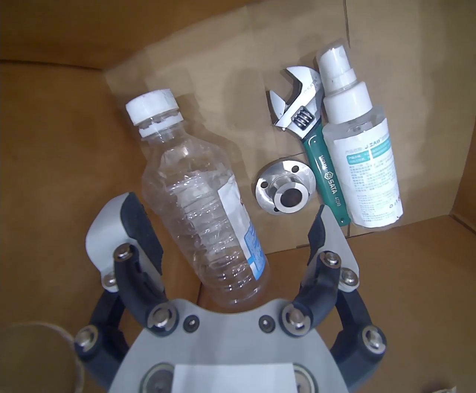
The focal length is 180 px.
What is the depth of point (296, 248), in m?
0.195
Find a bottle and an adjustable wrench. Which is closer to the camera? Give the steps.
Bottle: pixel (189, 183), depth ≈ 10.8 cm
Adjustable wrench: pixel (299, 116), depth ≈ 13.2 cm
Comparison: 10.8 < 13.2
Closer to the camera: bottle
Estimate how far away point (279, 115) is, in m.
0.133
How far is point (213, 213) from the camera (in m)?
0.117
